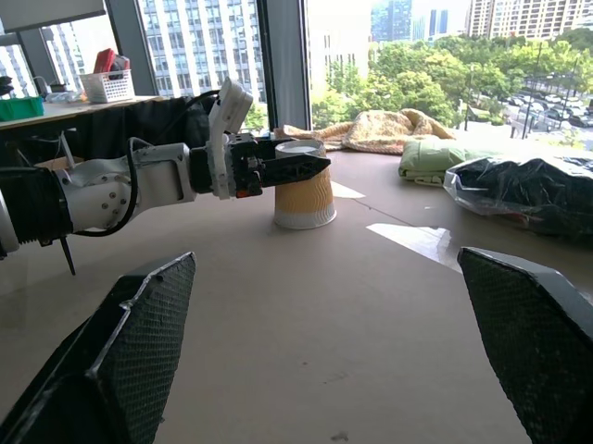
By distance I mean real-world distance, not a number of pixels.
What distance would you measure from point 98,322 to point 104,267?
344mm

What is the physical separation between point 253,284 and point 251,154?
0.426 feet

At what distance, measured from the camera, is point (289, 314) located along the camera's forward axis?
281mm

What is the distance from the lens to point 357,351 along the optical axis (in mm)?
241

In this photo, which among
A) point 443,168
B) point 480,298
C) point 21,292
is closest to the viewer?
point 480,298

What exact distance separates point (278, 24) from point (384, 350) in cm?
89.3

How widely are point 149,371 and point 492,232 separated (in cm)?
36.3

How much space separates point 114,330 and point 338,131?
0.683m

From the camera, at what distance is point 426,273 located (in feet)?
1.013

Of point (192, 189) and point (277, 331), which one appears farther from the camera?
point (192, 189)

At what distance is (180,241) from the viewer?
403mm

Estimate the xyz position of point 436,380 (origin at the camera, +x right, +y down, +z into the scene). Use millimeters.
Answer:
(85, 93, 214)

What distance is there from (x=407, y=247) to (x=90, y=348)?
12.75 inches

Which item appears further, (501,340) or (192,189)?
(192,189)

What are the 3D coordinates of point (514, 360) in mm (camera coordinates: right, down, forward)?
(47, 29, 76)

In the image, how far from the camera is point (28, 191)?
29.0cm

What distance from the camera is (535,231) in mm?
350

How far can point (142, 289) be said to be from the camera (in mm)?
72

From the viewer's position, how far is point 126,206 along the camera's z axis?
34.1cm

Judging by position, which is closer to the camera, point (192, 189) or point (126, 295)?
point (126, 295)

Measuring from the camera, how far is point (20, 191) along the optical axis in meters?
0.287

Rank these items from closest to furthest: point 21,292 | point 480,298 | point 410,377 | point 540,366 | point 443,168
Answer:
point 540,366
point 480,298
point 410,377
point 21,292
point 443,168

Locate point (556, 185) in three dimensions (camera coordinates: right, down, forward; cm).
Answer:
(23.5, -3.3, 32.2)
